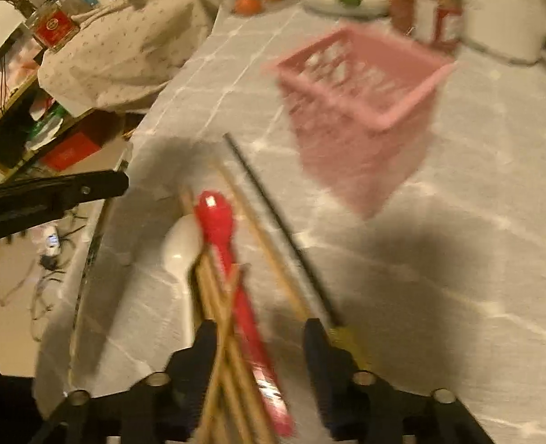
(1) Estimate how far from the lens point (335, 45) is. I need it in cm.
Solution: I'd say 14.2 cm.
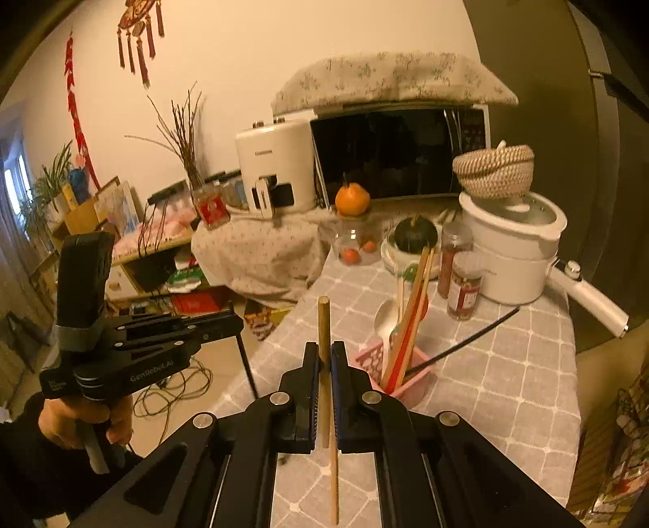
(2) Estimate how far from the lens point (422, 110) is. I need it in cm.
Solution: I'd say 44.5 cm.
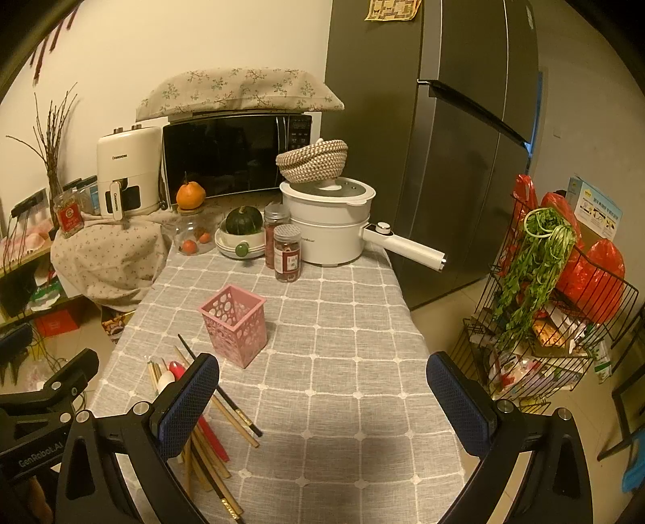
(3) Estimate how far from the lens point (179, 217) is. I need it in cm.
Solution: I'd say 56.3 cm.
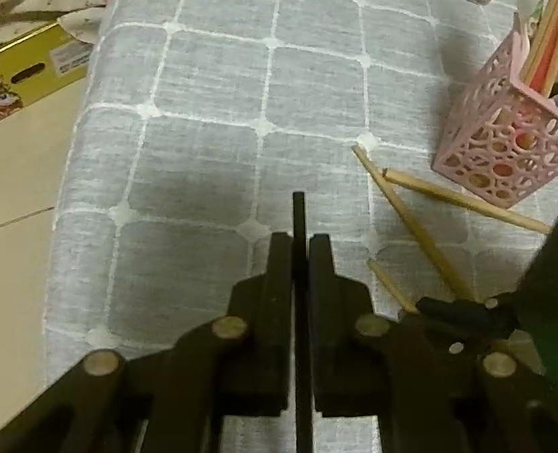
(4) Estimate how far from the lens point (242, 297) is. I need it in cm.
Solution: I'd say 10.0 cm.
